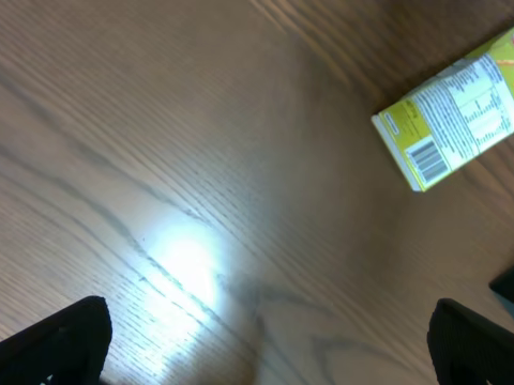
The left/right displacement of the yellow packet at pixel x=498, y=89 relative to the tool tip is 0.194 m to the right.
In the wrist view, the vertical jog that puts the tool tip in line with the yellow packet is 0.024 m up.
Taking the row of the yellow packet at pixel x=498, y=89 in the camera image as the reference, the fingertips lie below it.
